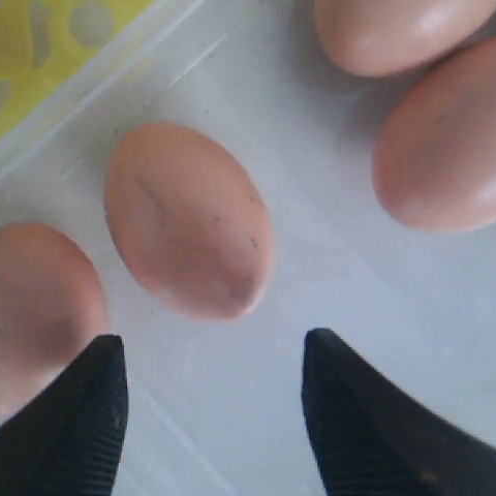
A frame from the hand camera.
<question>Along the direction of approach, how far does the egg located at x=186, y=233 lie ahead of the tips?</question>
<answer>1.9 cm.</answer>
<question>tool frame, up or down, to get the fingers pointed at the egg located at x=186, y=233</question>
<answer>Up.</answer>
